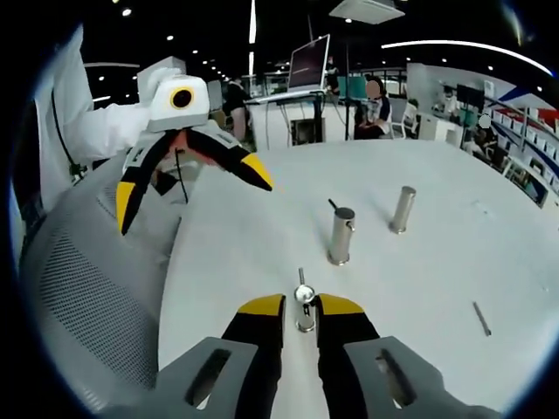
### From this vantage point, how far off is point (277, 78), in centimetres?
about 395 cm

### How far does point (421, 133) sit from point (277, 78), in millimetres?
about 3748 mm

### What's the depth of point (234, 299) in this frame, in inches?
about 7 in

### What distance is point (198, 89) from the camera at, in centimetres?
about 15 cm

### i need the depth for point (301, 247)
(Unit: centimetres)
about 22 cm

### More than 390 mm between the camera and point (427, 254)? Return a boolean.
false

